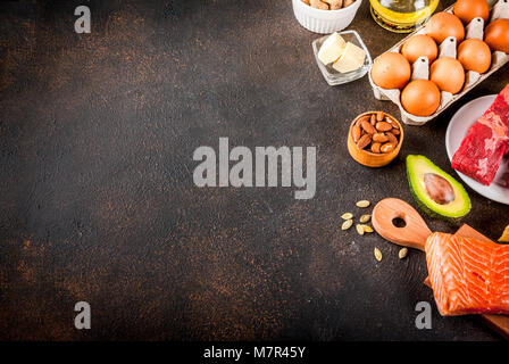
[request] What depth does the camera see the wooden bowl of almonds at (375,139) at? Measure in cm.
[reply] 80.7 centimeters
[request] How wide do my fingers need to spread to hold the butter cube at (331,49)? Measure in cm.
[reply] 2.7 centimeters
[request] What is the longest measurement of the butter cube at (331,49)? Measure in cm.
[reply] 4.2 centimeters
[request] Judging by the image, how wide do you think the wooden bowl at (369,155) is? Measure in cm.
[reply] 7.0 centimeters
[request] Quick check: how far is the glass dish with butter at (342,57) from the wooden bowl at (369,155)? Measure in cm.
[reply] 14.3 centimeters
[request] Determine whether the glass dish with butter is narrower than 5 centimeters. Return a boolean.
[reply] false
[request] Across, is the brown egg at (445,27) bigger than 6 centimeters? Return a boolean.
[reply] false
